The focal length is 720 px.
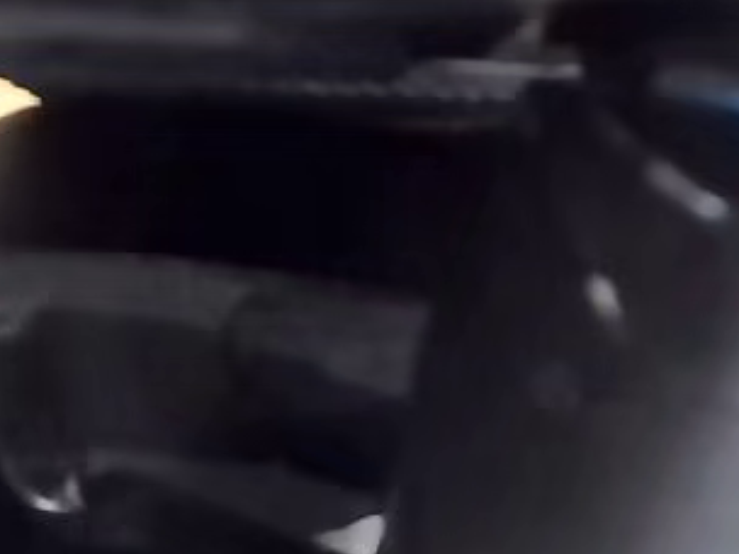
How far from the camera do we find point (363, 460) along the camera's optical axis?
0.110 m

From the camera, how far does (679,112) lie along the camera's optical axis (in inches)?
2.03

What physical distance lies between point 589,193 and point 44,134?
7.0 centimetres

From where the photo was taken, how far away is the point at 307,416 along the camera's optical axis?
0.342 ft

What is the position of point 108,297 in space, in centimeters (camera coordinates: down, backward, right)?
(0.3, -9.2, -3.4)

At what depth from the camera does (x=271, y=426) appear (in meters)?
0.107

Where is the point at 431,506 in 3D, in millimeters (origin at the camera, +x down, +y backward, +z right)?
(19, -61, 5)

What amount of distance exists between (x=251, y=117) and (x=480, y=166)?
31 mm

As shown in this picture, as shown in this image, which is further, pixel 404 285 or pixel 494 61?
pixel 404 285

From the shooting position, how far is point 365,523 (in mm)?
118

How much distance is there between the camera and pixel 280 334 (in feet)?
0.304

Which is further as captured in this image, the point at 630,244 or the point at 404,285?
the point at 404,285

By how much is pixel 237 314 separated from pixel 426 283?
0.084ft

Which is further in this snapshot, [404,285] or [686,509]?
[404,285]

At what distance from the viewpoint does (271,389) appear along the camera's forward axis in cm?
10.1

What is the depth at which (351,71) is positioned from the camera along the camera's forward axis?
0.199 feet

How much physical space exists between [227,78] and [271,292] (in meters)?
0.032

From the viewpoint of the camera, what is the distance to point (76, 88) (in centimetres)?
6.8

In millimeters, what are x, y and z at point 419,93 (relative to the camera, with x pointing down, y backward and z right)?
(-17, -67, 5)

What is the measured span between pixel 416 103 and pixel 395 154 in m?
0.019

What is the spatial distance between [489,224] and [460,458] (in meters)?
0.019
